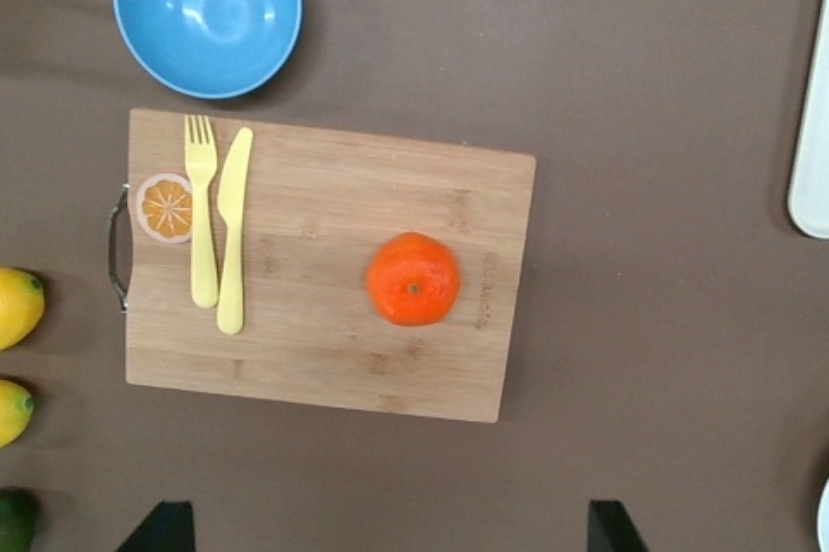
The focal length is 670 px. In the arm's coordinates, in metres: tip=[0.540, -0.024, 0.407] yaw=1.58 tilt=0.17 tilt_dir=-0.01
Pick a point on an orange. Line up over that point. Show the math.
Orange: at (413, 281)
Spot straight below the gripper: (423, 216)
Offset right in the image ≈ -0.007 m
Offset up in the image ≈ -0.038 m
Image right, in the arm's axes = (cos(yaw), sin(yaw)) = (cos(1.58), sin(1.58)) = (-0.009, 1.000)
Image up, in the arm's axes = (-sin(yaw), cos(yaw)) = (-1.000, -0.009)
Move = offset right · image right + offset up · image up = -0.007 · (-0.009, 1.000) + (-0.038) · (-1.000, -0.009) = (0.038, -0.007) m
New position = tip + move = (0.540, -0.024) + (0.038, -0.007) = (0.578, -0.031) m
Length of the move = √(0.038² + (-0.007)²) = 0.039 m
Already lined up (within 0.02 m)? 0.039 ≥ 0.02, so no
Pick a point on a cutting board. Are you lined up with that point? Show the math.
Cutting board: at (332, 195)
Spot straight below the gripper: (423, 216)
Offset right in the image ≈ -0.074 m
Offset up in the image ≈ 0.020 m
Image right, in the arm's axes = (cos(yaw), sin(yaw)) = (cos(1.58), sin(1.58)) = (-0.009, 1.000)
Image up, in the arm's axes = (-sin(yaw), cos(yaw)) = (-1.000, -0.009)
Move = offset right · image right + offset up · image up = -0.074 · (-0.009, 1.000) + 0.020 · (-1.000, -0.009) = (-0.019, -0.074) m
New position = tip + move = (0.540, -0.024) + (-0.019, -0.074) = (0.521, -0.098) m
Length of the move = √((-0.019)² + (-0.074)²) = 0.076 m
Lined up (within 0.02 m)? 0.076 ≥ 0.02, so no
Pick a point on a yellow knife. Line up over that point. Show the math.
Yellow knife: at (233, 179)
Spot straight below the gripper: (423, 216)
Offset right in the image ≈ -0.154 m
Offset up in the image ≈ 0.034 m
Image right, in the arm's axes = (cos(yaw), sin(yaw)) = (cos(1.58), sin(1.58)) = (-0.009, 1.000)
Image up, in the arm's axes = (-sin(yaw), cos(yaw)) = (-1.000, -0.009)
Move = offset right · image right + offset up · image up = -0.154 · (-0.009, 1.000) + 0.034 · (-1.000, -0.009) = (-0.033, -0.154) m
New position = tip + move = (0.540, -0.024) + (-0.033, -0.154) = (0.507, -0.178) m
Length of the move = √((-0.033)² + (-0.154)²) = 0.157 m
Already lined up (within 0.02 m)? 0.157 ≥ 0.02, so no
